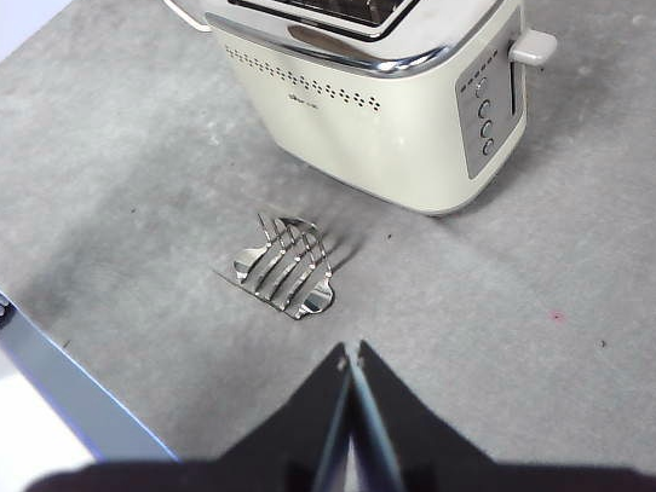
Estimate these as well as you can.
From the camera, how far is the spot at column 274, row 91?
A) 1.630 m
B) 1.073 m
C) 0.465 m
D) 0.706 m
C
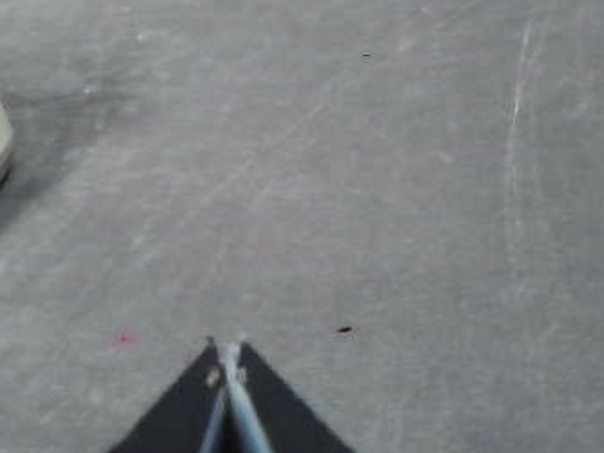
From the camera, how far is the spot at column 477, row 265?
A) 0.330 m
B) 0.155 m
A
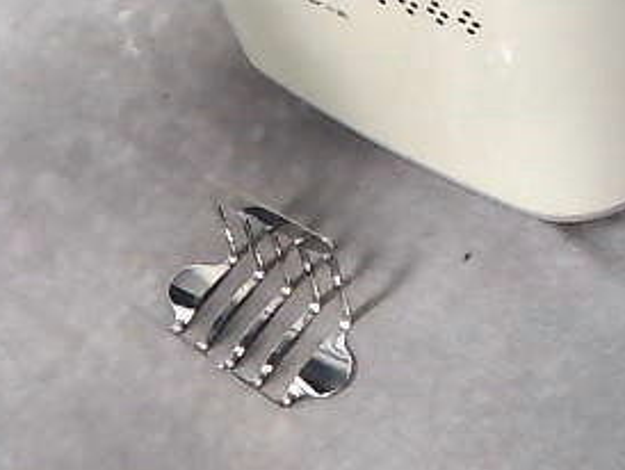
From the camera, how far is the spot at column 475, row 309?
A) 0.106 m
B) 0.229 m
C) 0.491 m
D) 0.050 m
C
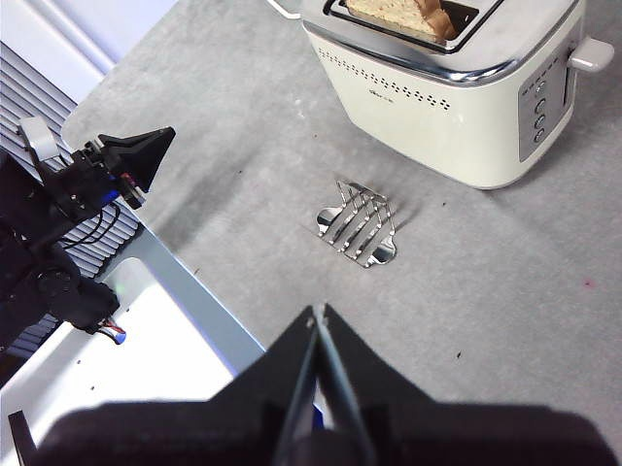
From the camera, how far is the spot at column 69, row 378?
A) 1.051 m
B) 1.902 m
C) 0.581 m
C
